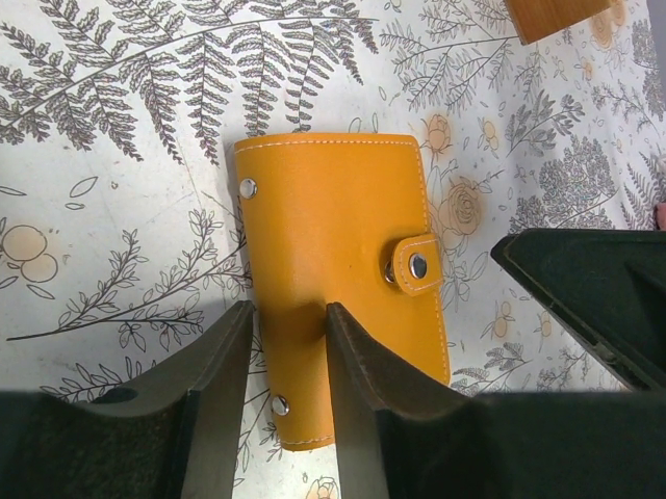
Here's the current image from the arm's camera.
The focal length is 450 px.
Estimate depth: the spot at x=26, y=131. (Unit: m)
0.113

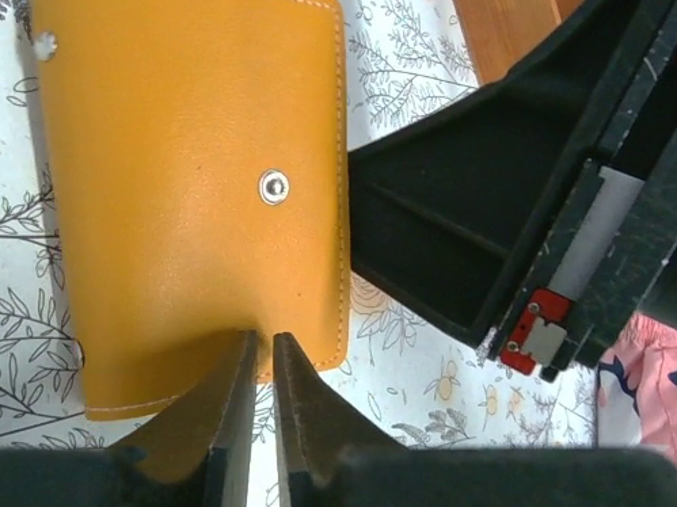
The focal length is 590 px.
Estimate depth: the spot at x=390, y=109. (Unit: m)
0.267

